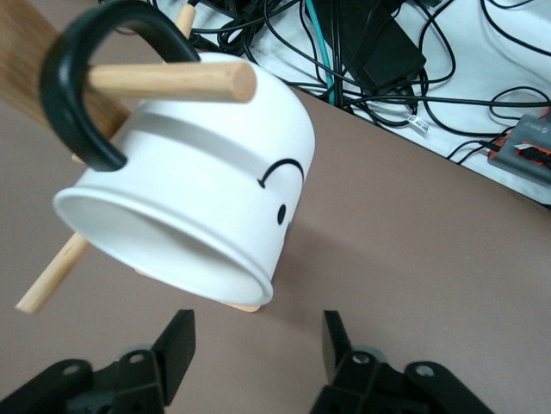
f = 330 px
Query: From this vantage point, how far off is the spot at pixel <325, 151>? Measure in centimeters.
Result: The spot at pixel <325, 151> sits about 44 centimeters away.
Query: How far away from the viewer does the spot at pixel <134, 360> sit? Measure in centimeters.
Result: Depth: 11 centimeters.
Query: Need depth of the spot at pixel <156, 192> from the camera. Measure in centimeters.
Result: About 11 centimeters from the camera.
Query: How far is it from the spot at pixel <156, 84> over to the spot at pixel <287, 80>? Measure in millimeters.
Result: Around 419 millimeters, point to point.
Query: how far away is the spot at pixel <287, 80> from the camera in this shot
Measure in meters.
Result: Estimated at 0.48 meters.
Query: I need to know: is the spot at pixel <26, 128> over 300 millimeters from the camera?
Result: Yes.
